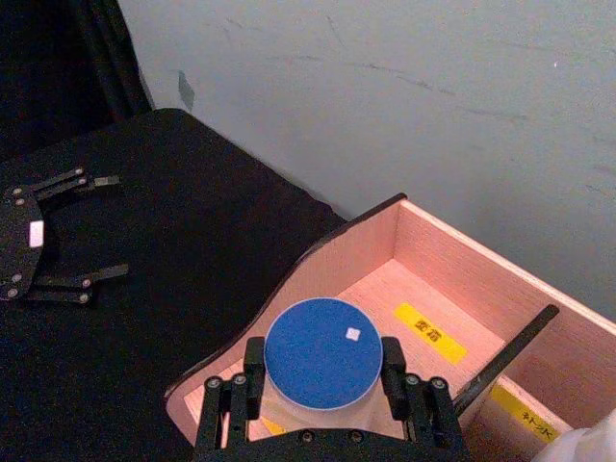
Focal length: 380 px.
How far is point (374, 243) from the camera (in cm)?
25.8
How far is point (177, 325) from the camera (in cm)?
35.5
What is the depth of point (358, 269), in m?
0.263
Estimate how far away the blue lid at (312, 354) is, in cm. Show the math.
Physical size ≈ 4.6 cm
Edges: (265, 354), (381, 354)
Apparent size = 381 - 265 = 116 px
Distance from the camera = focal length · physical size / apparent size = 380 · 4.6 / 116 = 15.1 cm
